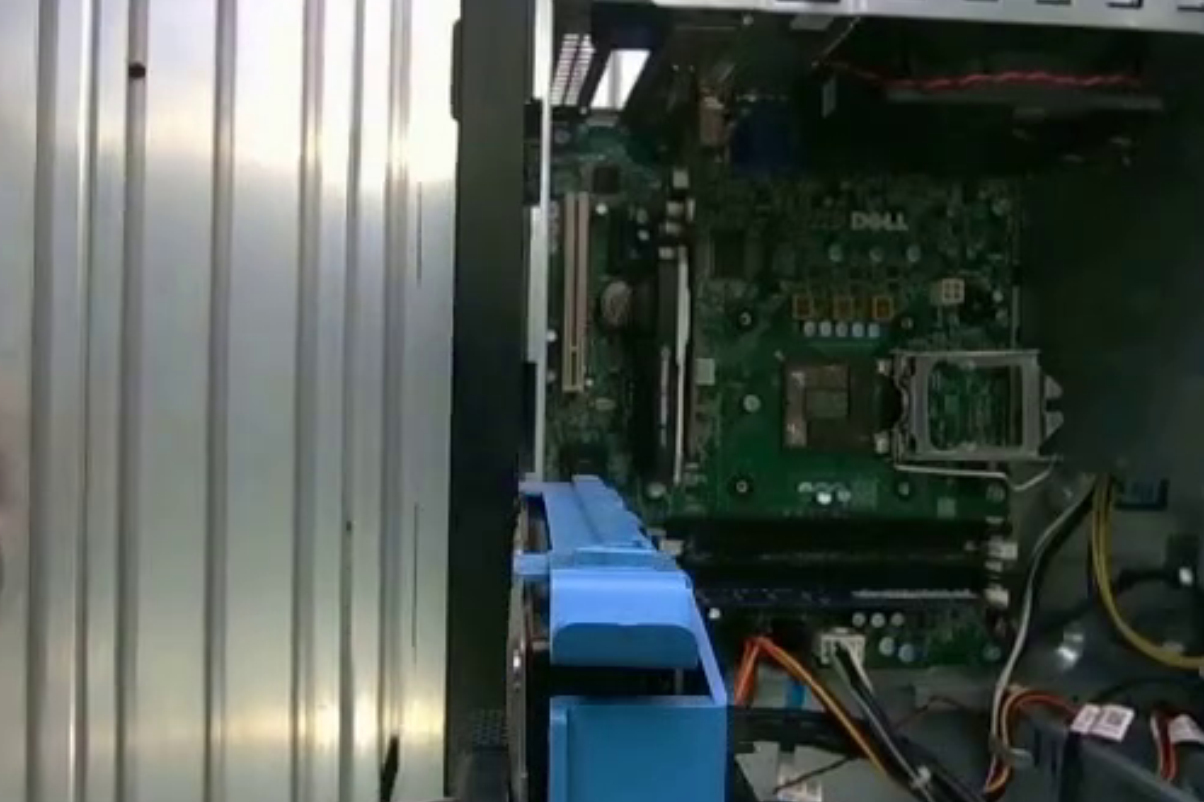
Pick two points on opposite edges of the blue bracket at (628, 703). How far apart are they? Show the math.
Physical size: about 2.1 cm
Endpoints: (550, 711), (726, 694)
Apparent size = sqrt((726 - 550)^2 + (711 - 694)^2) = 177 px
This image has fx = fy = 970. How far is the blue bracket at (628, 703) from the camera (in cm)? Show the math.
Distance = focal length * physical size / apparent size = 970 * 2.1 / 177 = 11.5 cm
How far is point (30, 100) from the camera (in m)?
0.436
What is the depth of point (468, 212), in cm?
26.7
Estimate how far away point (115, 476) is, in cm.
43.6
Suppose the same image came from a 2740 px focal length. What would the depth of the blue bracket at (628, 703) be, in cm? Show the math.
Distance = focal length * physical size / apparent size = 2740 * 2.1 / 177 = 32.5 cm
